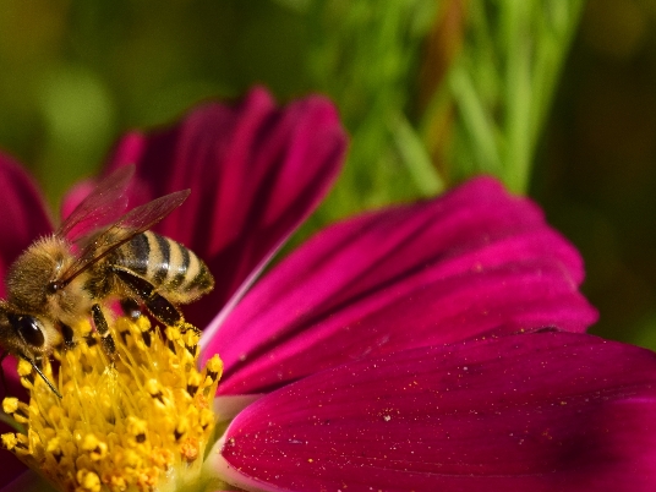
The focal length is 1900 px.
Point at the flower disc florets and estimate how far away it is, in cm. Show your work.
Pixel: (120, 422)
Edges: (42, 474), (216, 356)
Span in the image = √((216 - 42)² + (474 - 356)²) = 210 px
Actual span ≈ 1.2 cm
Depth = focal length × actual span / span in the image = 1900 × 1.2 / 210 = 10.9 cm
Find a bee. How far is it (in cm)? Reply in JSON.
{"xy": [96, 274], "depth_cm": 11.3}
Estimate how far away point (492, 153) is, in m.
0.113
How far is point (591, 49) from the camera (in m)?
0.166
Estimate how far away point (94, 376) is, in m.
0.109
